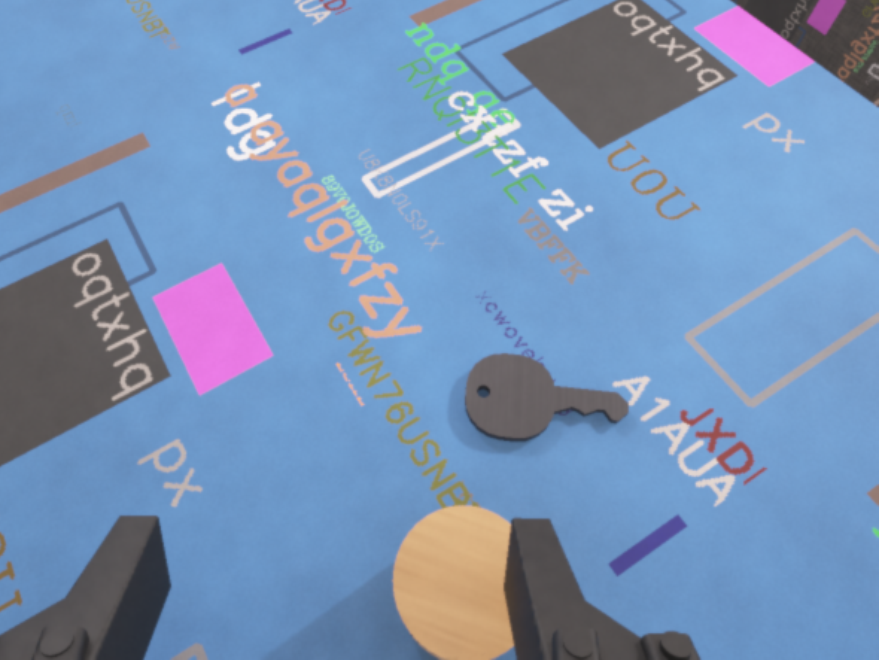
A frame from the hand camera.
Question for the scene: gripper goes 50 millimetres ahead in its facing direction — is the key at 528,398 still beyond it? Yes.
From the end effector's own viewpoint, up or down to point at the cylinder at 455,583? down
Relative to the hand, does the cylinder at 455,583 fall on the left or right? right
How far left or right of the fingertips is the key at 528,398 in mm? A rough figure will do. 51 right
